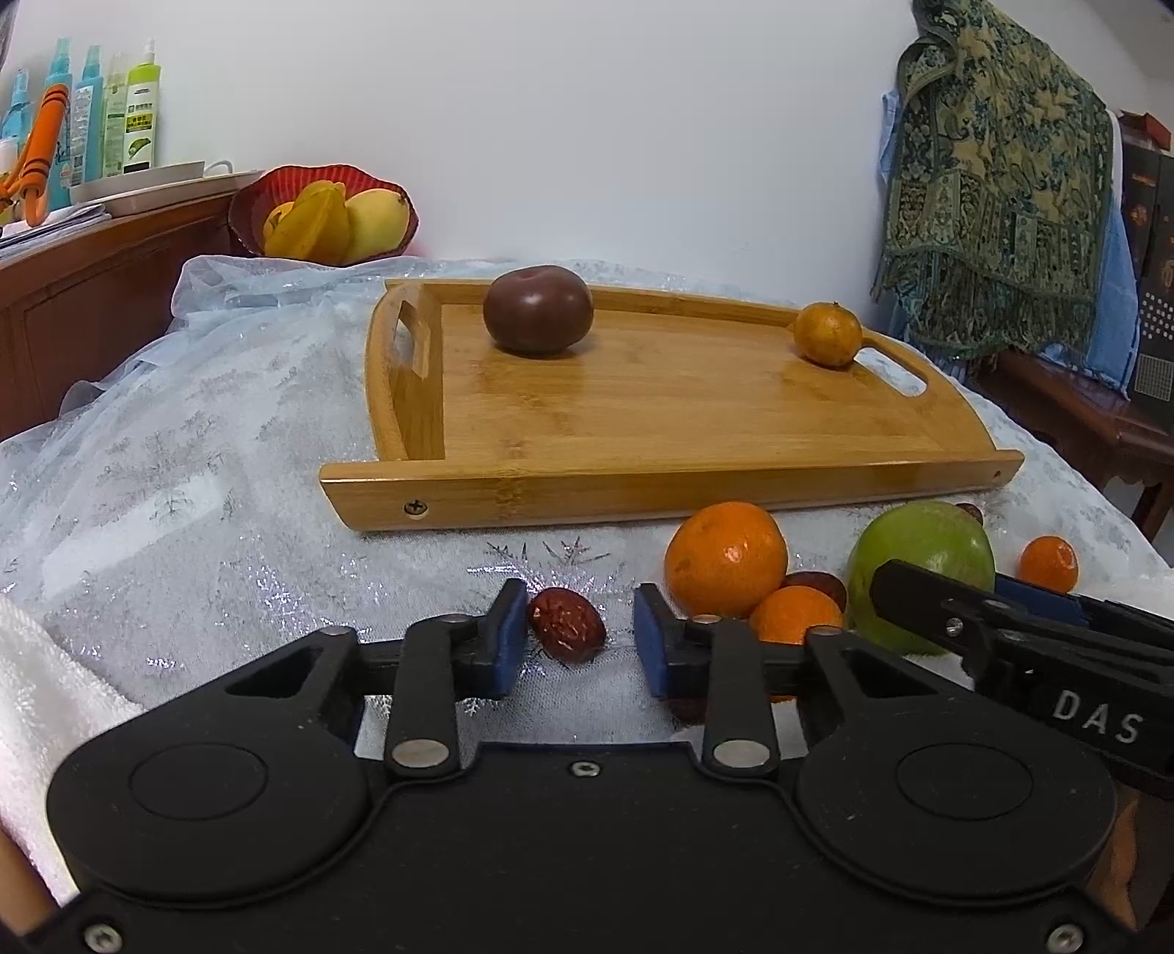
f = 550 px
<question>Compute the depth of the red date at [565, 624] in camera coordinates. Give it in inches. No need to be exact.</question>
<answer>Approximately 6 in.</answer>
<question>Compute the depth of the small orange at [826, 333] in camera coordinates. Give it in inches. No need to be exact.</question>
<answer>Approximately 14 in.</answer>
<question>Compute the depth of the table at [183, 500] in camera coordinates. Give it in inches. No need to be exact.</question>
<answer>Approximately 7 in.</answer>
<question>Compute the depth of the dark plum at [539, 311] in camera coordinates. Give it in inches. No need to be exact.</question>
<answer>Approximately 12 in.</answer>
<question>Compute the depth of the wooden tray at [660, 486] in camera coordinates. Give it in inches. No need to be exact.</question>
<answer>Approximately 8 in.</answer>
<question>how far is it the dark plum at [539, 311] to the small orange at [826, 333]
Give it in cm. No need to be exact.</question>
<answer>That's roughly 21 cm.</answer>
